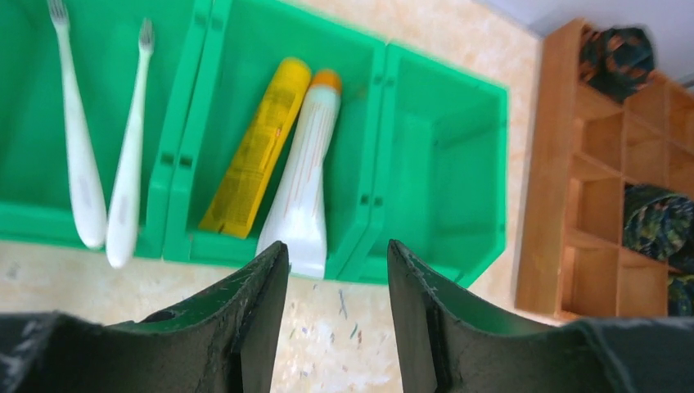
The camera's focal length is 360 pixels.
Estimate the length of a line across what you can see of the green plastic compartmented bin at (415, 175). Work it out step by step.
Actual size ≈ 18.1 cm
Opposite edges: (330, 278), (359, 32)
Size in the image = √((359 − 330)² + (278 − 32)²) = 248 px
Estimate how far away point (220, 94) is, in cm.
28.2
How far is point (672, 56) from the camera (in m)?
0.462
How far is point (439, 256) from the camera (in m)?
0.316
